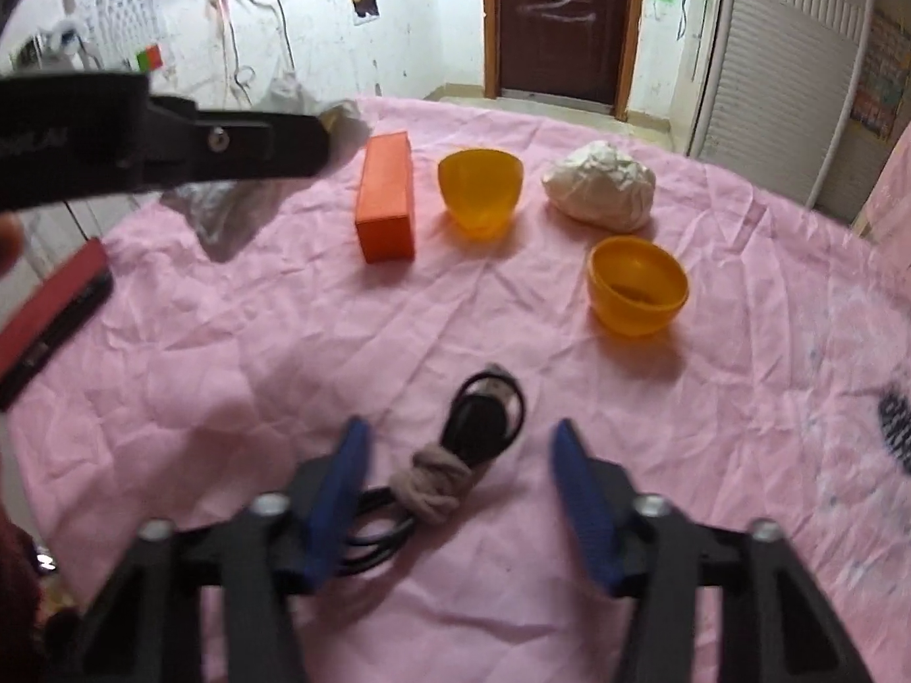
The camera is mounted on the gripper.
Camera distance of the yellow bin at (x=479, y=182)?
17.6 centimetres

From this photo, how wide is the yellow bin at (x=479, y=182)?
3.6 centimetres

